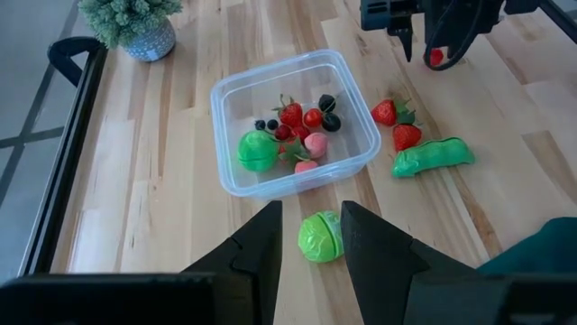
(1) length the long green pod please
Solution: 0.085 m
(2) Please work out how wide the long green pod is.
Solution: 0.028 m
